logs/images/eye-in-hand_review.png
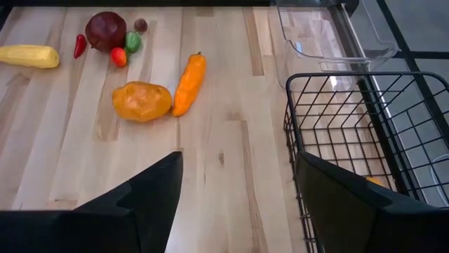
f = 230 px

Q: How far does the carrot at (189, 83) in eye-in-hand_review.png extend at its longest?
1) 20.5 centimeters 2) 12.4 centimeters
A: 2
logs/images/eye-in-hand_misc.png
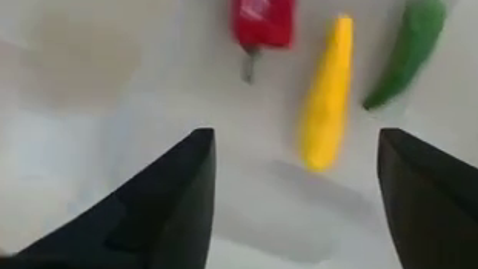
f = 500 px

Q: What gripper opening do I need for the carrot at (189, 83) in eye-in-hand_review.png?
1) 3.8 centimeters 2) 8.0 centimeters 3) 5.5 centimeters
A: 1
